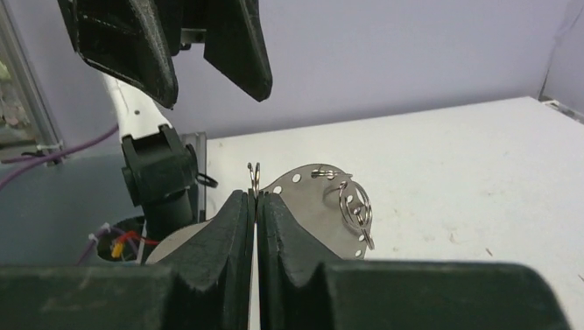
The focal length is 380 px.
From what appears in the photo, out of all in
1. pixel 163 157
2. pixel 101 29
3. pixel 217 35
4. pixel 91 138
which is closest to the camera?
pixel 101 29

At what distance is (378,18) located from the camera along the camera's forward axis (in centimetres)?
71.7

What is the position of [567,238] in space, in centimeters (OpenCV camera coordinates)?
(34.1, 9.1, 49.6)

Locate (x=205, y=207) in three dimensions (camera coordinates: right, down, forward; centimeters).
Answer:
(-13.4, 6.4, 57.8)

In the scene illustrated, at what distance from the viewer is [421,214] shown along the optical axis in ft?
1.78

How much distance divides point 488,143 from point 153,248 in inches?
23.16

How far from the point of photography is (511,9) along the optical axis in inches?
29.79

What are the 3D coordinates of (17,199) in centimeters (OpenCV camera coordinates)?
(-46.4, 5.8, 60.7)

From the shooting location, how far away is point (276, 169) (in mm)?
658

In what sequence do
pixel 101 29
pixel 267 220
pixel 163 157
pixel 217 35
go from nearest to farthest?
pixel 267 220, pixel 101 29, pixel 217 35, pixel 163 157

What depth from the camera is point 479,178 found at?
0.61 meters

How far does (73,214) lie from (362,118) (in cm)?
58.1

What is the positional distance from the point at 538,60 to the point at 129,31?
0.90 metres

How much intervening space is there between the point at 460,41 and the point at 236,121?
0.47m

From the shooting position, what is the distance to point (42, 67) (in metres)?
0.64

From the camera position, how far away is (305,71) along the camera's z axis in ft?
2.45

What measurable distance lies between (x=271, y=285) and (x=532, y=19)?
2.962 feet

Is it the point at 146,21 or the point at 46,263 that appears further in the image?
the point at 46,263

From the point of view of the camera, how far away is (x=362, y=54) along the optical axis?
0.75 metres

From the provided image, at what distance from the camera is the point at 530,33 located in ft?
2.61

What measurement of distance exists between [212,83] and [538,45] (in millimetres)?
677

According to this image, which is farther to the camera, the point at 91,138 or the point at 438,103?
the point at 438,103

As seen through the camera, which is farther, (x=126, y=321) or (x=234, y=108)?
(x=234, y=108)
